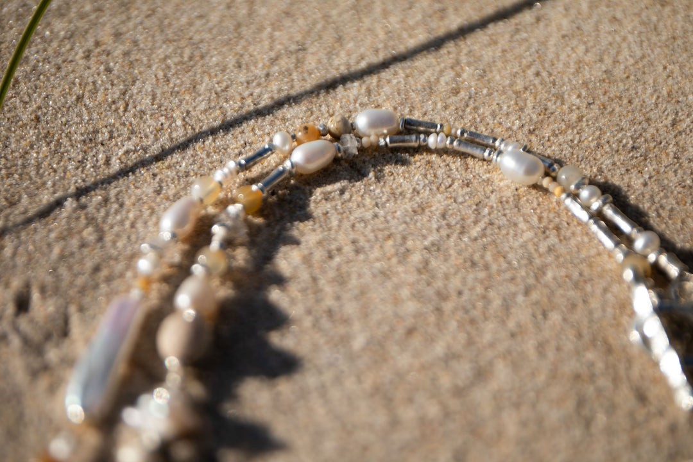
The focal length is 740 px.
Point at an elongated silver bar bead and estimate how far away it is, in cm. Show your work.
Position in the image: (102, 362)
Edge pixels: (75, 423), (131, 298)
Apparent size = √((131 − 75)² + (423 − 298)²) = 137 px
Real size ≈ 1.8 cm
Depth = focal length × real size / apparent size = 740 × 1.8 / 137 = 9.7 cm
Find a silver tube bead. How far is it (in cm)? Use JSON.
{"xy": [477, 138], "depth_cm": 13.1}
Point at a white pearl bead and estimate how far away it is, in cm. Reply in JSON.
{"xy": [313, 156], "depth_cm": 12.7}
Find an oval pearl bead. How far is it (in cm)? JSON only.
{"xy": [182, 337], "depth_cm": 10.2}
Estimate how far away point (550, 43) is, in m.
0.146
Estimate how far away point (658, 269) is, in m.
0.119
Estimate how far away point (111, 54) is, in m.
0.142
